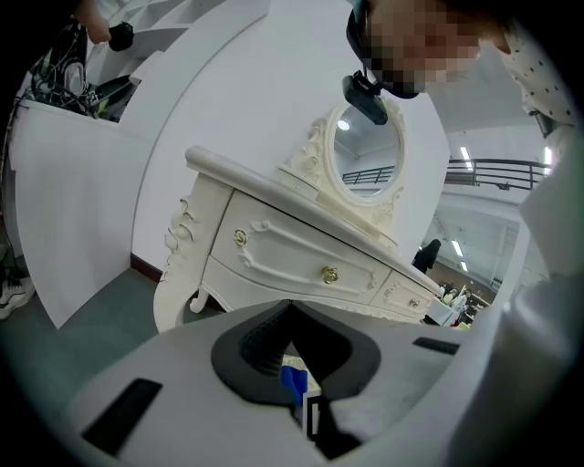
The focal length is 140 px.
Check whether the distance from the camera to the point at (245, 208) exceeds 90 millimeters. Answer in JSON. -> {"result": true}
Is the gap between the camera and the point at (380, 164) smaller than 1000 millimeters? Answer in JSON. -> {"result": true}
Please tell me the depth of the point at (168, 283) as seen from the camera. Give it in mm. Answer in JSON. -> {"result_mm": 201}
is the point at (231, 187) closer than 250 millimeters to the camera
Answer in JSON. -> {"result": true}
